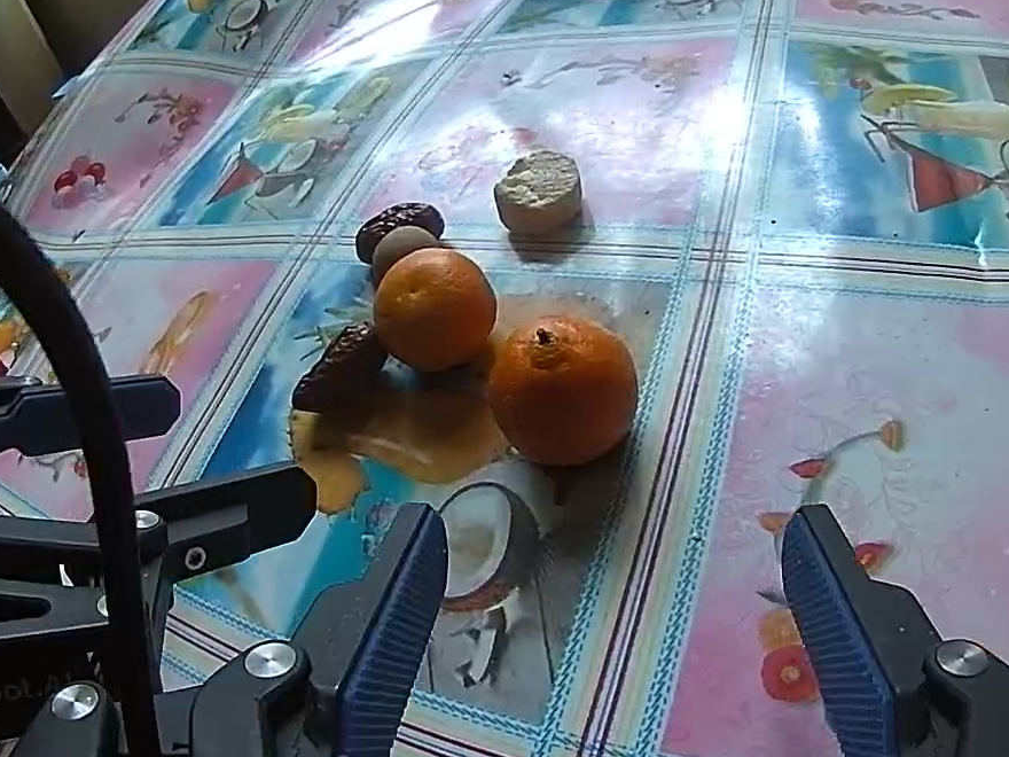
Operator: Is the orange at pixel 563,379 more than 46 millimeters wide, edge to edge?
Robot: no
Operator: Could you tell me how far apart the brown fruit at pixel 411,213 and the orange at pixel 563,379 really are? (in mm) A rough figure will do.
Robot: 105
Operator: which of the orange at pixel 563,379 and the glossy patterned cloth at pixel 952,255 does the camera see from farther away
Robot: glossy patterned cloth
